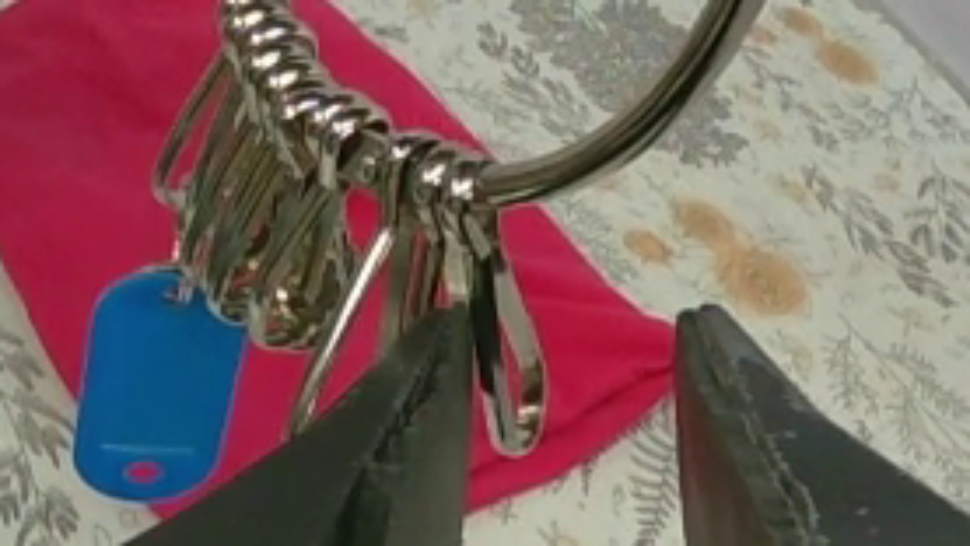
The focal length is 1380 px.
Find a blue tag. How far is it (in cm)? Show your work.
Position in the image: (162, 355)
Edges: (85, 372), (233, 401)
Size in the image = sqrt((233 - 85)^2 + (401 - 372)^2) = 151 px
Actual size: about 2.2 cm
Depth = focal length * actual size / size in the image = 1380 * 2.2 / 151 = 20.1 cm
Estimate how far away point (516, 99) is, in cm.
68.0
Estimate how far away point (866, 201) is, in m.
0.71
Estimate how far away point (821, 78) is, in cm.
78.6
